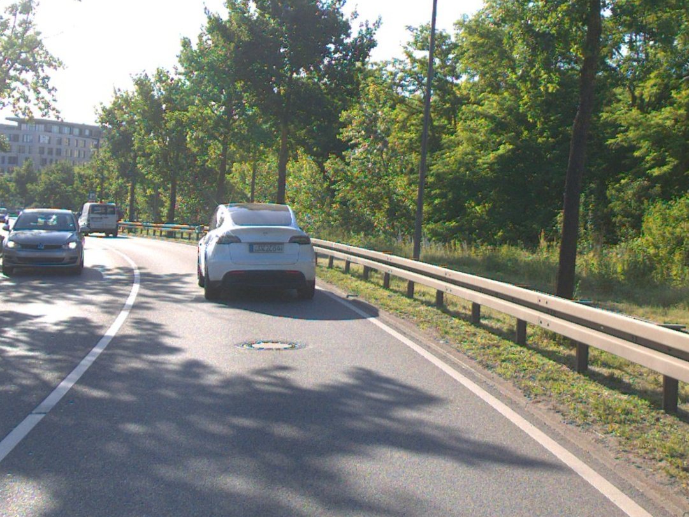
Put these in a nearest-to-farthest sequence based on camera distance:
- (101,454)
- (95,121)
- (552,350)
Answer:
(101,454)
(552,350)
(95,121)

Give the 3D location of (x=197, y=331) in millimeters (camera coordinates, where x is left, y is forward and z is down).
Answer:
(1874, 13124, 876)

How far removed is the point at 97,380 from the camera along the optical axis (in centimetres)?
930

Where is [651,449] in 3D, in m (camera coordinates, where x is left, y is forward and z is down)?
(-1.93, 6.55, 1.14)

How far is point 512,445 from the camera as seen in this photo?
22.5 ft

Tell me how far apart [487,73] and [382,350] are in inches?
1396

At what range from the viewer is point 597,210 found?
36.6 metres

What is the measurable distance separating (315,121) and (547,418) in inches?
1084

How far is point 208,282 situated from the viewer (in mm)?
20056

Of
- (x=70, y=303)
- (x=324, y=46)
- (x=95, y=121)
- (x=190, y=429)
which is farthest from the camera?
(x=95, y=121)

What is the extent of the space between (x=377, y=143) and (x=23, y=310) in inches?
1383

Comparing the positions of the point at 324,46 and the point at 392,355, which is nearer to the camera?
the point at 392,355

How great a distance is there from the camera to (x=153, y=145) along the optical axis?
190 feet

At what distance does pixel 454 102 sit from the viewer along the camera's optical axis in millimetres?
52818

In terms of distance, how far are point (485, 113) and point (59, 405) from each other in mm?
36464

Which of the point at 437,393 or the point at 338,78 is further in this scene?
the point at 338,78

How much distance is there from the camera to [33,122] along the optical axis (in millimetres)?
36090

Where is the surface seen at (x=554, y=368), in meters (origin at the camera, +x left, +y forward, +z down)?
(-1.98, 9.79, 0.98)

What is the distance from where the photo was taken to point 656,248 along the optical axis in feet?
89.3

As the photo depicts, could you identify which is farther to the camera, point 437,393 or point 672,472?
point 437,393

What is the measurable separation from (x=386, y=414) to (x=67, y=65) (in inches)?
1238

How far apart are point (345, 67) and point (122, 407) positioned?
27196 mm

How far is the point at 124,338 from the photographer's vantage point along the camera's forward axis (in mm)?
12447
